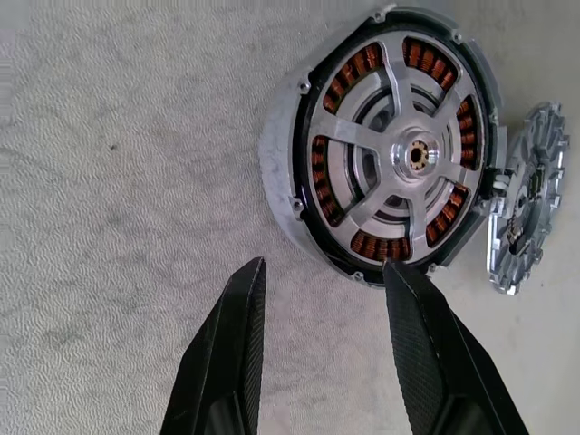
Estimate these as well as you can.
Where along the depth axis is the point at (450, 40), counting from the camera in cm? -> ~12.5 cm
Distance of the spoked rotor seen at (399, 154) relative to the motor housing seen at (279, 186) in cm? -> ~4.3 cm
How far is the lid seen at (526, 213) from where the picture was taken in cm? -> ~18.3 cm
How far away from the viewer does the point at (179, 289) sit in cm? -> ~12.2 cm
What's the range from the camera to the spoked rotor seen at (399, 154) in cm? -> ~12.3 cm
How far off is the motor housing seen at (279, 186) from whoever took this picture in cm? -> ~11.4 cm
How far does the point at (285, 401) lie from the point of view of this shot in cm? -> ~14.6 cm
